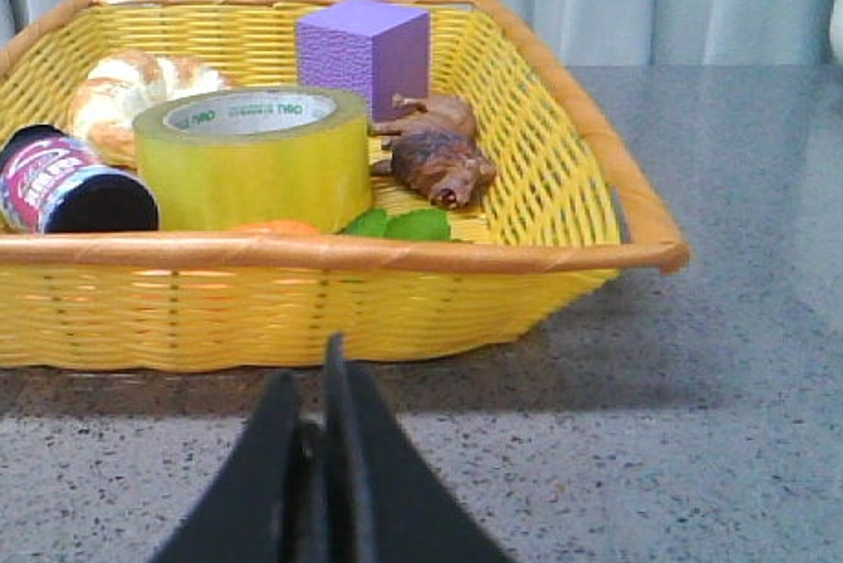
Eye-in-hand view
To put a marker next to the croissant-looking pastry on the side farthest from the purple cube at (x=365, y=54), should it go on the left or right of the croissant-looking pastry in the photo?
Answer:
Left
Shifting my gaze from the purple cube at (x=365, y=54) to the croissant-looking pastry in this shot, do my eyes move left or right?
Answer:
Left
